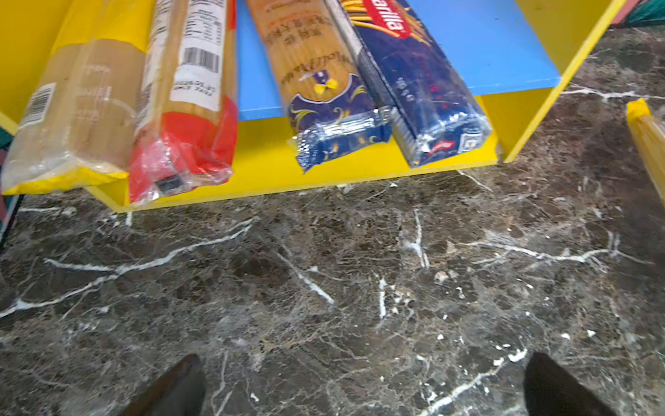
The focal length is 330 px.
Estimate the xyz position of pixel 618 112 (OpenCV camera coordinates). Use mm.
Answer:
(438, -136, 449)

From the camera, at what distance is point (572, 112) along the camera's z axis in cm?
45.4

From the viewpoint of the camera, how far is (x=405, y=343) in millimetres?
341

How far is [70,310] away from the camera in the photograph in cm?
38.0

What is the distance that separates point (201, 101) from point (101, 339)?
0.862 ft

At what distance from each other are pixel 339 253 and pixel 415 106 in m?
0.198

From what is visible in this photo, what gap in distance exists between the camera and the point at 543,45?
313mm

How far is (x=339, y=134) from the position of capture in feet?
0.796

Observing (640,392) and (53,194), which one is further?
(53,194)

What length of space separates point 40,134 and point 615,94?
2.293 ft

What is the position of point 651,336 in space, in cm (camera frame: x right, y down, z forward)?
(33.7, 12.7, 32.2)

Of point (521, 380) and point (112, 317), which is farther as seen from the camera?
point (112, 317)

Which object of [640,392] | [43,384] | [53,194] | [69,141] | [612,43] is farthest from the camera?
[612,43]

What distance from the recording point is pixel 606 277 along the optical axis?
0.350 metres

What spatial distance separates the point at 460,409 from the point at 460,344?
0.054 meters

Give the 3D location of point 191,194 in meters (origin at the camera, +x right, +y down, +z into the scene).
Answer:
(-0.171, -0.018, 0.421)

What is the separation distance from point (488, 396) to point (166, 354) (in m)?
0.319

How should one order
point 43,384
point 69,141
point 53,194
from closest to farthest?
1. point 69,141
2. point 43,384
3. point 53,194

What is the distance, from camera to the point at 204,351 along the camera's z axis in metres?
0.353

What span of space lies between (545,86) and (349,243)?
263 mm

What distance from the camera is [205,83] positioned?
267 mm

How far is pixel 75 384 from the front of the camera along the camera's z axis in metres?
0.349

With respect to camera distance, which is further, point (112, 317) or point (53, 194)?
point (53, 194)
